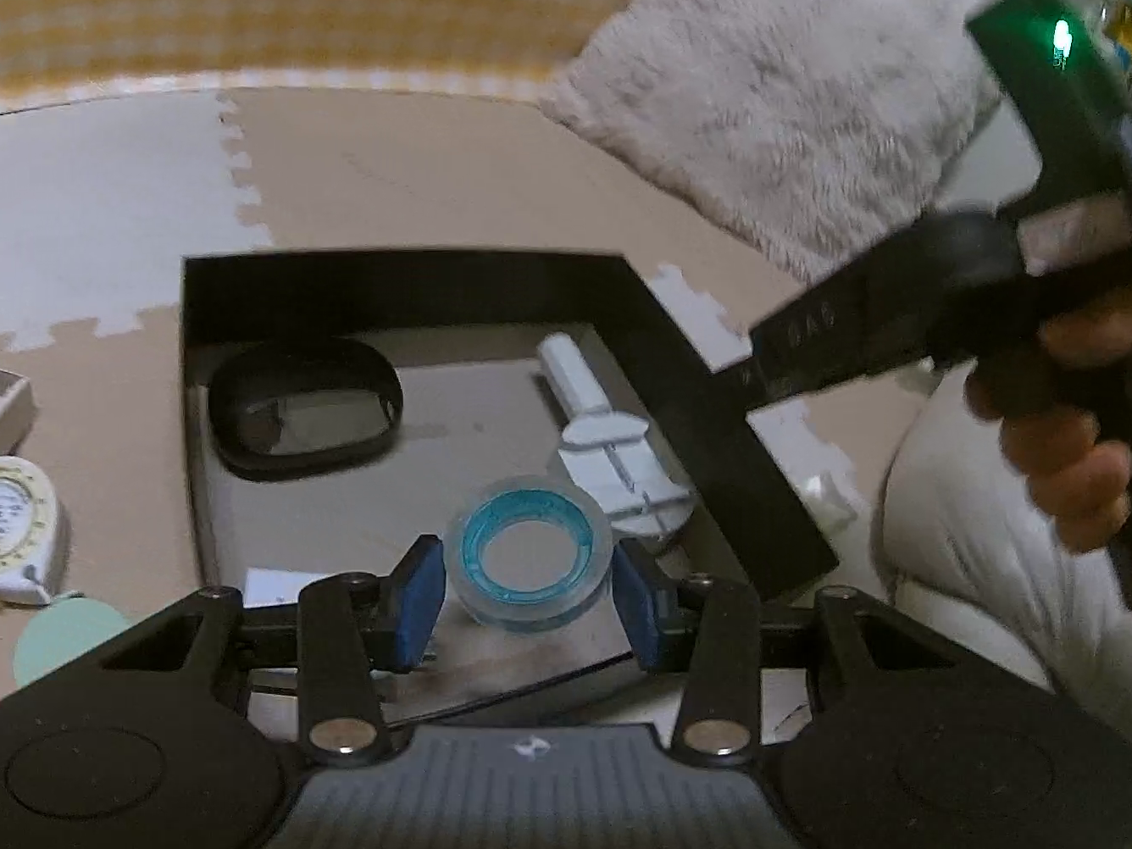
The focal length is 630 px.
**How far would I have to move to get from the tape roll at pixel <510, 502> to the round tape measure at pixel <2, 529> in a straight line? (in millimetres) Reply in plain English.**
The vector from the tape roll at pixel <510, 502> to the round tape measure at pixel <2, 529> has a length of 178 millimeters.

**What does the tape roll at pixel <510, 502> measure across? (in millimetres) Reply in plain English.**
The span of the tape roll at pixel <510, 502> from edge to edge is 39 millimeters.

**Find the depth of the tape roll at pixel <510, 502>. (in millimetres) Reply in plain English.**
The camera is separated from the tape roll at pixel <510, 502> by 154 millimeters.

